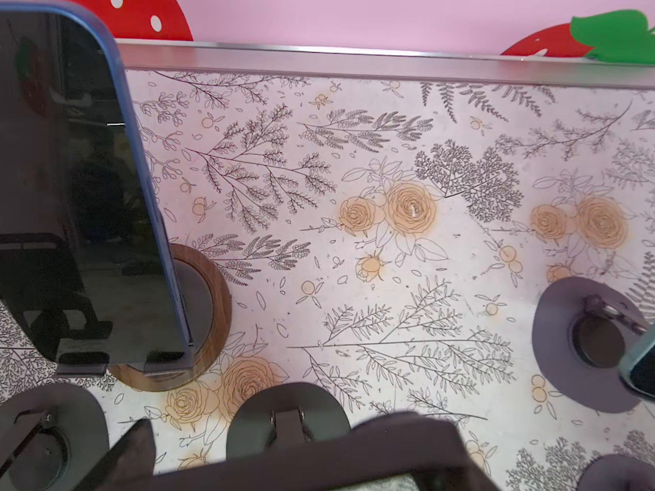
shallower of the aluminium rail at pixel (450, 62) and the point at (173, 392): The point at (173, 392)
the grey phone stand at pixel (289, 414) → the blue-edged phone at pixel (10, 183) length: 0.189m
the point at (517, 484) distance from the wooden-based stand at pixel (214, 301): 0.226m
more distant: the blue-edged phone at pixel (10, 183) or the wooden-based stand at pixel (214, 301): The wooden-based stand
distance from camera to the point at (107, 437): 0.213m
the grey phone stand at pixel (289, 414) camera distance: 0.225m
the point at (111, 431) compared to the point at (343, 31), nearer: The point at (111, 431)
the point at (145, 87) distance from lens: 0.274m
